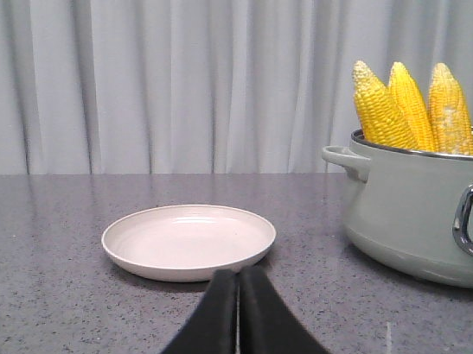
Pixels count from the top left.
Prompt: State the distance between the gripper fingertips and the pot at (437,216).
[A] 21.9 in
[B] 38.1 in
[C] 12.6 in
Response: C

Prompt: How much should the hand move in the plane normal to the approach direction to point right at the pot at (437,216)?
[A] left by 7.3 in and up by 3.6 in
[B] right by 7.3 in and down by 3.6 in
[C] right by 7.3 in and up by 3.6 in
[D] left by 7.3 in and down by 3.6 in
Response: B

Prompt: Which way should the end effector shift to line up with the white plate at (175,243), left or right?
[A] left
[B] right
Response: A

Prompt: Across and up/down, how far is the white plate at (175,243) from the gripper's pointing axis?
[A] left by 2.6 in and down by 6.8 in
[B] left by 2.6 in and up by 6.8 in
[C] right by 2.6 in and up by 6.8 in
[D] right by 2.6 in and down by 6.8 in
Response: A

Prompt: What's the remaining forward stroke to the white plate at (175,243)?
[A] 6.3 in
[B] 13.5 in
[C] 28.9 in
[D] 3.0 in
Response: B

